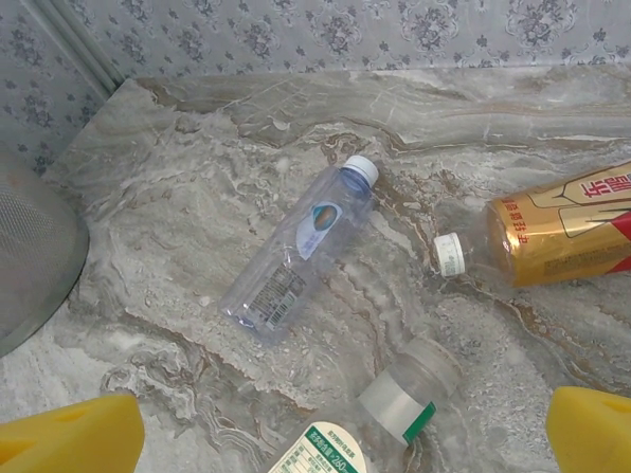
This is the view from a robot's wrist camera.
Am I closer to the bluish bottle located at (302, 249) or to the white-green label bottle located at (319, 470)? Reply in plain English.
Comparing distances from the fingertips to the bluish bottle located at (302, 249) and to the white-green label bottle located at (319, 470), the shorter one belongs to the white-green label bottle.

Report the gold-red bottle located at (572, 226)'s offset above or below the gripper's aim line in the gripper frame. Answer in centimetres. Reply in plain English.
The gripper's vertical error to the gold-red bottle located at (572, 226), expressed in its own frame, is 2.3 cm down.

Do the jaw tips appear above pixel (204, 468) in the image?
Yes.

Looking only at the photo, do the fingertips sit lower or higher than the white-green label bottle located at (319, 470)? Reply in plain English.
In the photo, the fingertips appear higher than the white-green label bottle located at (319, 470).

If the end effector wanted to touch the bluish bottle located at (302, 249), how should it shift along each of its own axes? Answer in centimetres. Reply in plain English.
In the end effector's frame, the offset from the fingertips to the bluish bottle located at (302, 249) is 3.0 cm to the left, 6.3 cm down and 22.7 cm forward.

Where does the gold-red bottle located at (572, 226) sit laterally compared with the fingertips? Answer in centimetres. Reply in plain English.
To be in line with the gold-red bottle located at (572, 226), the fingertips should slide 14.5 cm to the right.

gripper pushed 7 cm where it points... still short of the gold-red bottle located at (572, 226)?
Yes

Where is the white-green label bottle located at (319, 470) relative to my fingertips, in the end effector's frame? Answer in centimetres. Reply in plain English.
Using the gripper's own axes, the move from the fingertips to the white-green label bottle located at (319, 470) is 1.2 cm to the left, 12.2 cm down and 7.7 cm forward.

